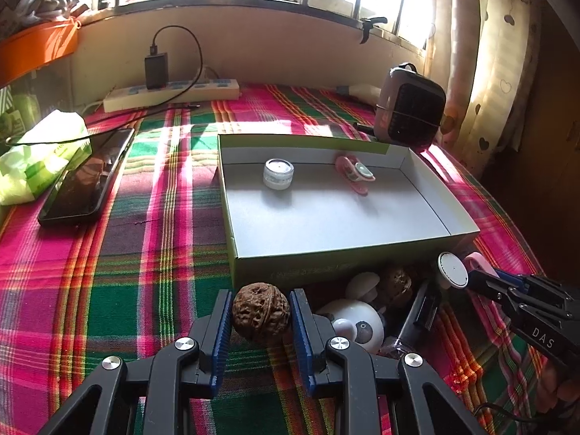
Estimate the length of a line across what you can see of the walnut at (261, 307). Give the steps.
True span ~ 2.8 cm
Edges: (261, 282), (261, 343)
Apparent span = 343 - 282 = 61 px
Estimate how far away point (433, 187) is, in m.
0.234
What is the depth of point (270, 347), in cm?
13.2
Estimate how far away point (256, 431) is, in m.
0.097
